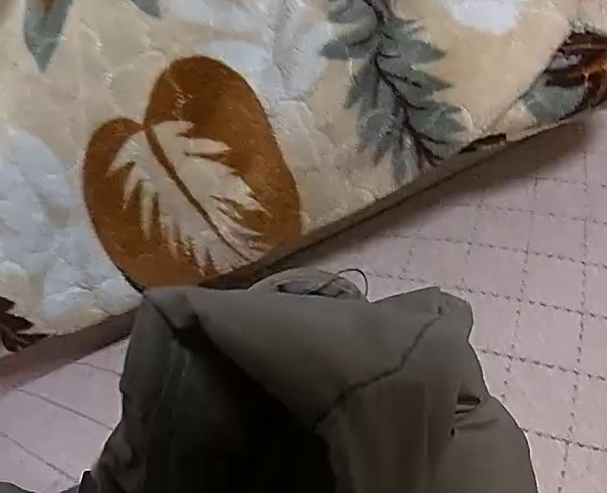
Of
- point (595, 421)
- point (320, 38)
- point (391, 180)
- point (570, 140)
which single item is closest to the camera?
point (595, 421)

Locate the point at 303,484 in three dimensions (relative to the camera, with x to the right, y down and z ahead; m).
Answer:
(0.001, 0.029, 0.068)

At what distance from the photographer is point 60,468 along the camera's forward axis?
0.276m

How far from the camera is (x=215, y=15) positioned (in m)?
0.267

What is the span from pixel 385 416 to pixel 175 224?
9.19 inches

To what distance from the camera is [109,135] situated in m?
0.275

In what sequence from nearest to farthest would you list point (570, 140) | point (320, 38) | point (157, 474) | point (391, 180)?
point (157, 474) < point (320, 38) < point (391, 180) < point (570, 140)

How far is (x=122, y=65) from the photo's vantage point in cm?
27.0

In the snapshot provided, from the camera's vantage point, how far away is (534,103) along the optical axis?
0.284 m

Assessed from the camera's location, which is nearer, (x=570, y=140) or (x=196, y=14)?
(x=196, y=14)

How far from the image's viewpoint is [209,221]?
0.287 metres

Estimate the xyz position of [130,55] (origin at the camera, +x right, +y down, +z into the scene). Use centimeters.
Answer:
(-8.1, -9.8, 27.0)

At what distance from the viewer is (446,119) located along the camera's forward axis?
27.8 centimetres

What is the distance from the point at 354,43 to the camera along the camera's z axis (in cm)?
26.0

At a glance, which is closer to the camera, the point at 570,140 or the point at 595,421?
the point at 595,421

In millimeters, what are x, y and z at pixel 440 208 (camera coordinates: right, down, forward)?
(84, -24, 349)

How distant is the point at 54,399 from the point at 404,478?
0.983ft

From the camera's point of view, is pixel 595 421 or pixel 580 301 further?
pixel 580 301

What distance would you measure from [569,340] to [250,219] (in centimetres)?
16.8

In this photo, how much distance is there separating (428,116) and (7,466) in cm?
30.1

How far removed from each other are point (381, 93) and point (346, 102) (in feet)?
0.065

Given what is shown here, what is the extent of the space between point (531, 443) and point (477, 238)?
13.0 centimetres

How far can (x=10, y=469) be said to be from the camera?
283 millimetres
